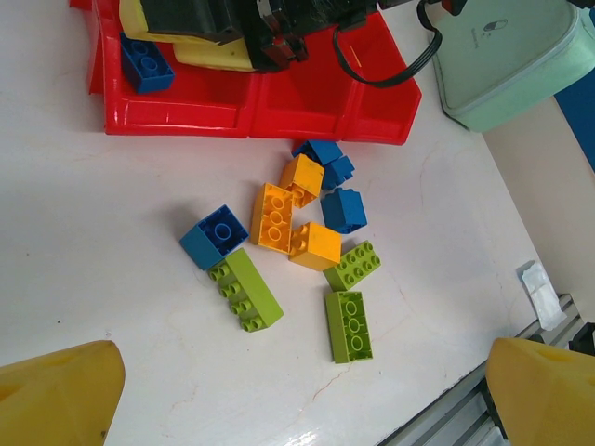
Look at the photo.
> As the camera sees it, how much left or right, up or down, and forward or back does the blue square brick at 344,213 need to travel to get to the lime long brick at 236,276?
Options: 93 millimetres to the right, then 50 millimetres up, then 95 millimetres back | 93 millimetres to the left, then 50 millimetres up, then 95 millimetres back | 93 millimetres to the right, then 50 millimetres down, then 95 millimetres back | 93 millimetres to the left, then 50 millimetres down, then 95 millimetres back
93 millimetres to the left, then 50 millimetres down, then 95 millimetres back
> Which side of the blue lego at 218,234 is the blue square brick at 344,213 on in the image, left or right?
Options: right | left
right
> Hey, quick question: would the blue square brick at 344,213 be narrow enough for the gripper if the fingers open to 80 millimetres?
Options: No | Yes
Yes
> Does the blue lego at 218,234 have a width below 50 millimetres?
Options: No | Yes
Yes
